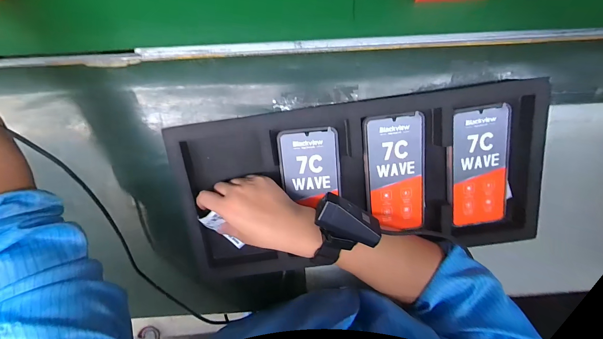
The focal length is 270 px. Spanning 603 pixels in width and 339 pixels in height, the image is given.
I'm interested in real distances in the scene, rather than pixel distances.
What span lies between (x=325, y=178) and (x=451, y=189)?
0.570ft

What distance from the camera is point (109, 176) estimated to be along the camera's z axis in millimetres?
375

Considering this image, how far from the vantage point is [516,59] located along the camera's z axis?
374 millimetres

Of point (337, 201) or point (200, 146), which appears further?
point (200, 146)

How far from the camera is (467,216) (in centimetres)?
37.0

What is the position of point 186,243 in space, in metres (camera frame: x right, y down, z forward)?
(-0.163, 0.106, 0.379)

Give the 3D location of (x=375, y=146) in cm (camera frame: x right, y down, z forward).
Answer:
(9.6, -3.0, 34.7)

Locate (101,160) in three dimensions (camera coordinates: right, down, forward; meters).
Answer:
(-0.279, -0.012, 0.371)

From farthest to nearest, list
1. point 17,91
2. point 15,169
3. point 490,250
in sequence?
point 490,250
point 17,91
point 15,169

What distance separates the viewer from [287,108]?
363 millimetres

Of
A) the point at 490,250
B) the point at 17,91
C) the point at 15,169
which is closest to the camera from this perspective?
the point at 15,169

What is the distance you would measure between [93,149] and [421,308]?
467mm

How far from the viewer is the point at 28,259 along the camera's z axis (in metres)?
0.221

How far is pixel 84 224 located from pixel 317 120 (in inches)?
15.01

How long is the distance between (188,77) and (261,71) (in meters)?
0.096

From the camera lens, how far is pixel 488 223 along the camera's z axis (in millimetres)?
369

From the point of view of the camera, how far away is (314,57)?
13.97 inches

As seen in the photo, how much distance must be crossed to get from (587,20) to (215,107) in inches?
28.82

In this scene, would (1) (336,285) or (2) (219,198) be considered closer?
(2) (219,198)

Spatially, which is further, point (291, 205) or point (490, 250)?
point (490, 250)

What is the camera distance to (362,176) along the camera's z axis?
1.204 ft

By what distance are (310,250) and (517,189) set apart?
0.300 m

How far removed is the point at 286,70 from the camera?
0.353m
